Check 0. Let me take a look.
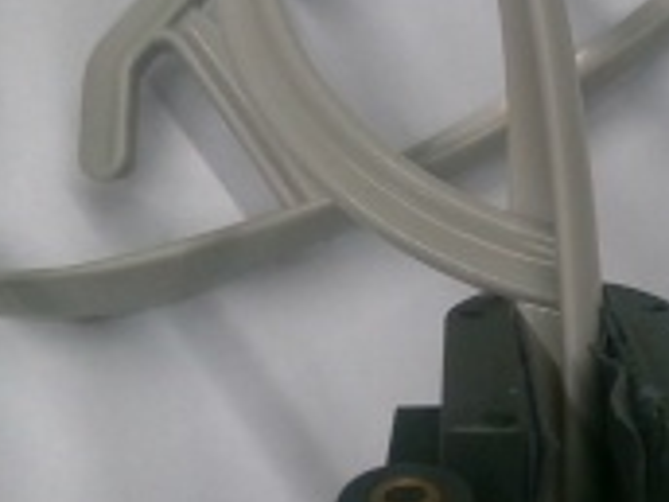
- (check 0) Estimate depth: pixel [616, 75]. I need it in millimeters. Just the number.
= 180
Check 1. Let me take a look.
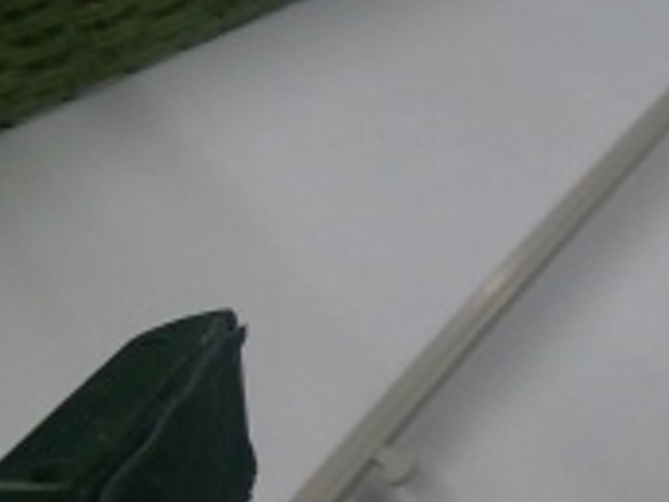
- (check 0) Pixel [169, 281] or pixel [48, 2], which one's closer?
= pixel [169, 281]
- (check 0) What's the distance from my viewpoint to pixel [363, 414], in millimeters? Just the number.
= 163
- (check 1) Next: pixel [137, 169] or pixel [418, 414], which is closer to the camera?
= pixel [418, 414]
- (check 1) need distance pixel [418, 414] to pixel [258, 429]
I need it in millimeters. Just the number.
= 49
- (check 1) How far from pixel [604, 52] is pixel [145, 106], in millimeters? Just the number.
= 193
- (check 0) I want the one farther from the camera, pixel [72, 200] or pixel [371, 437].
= pixel [72, 200]
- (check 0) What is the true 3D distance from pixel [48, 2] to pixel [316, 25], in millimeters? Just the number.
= 60
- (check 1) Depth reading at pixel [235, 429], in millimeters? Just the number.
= 92
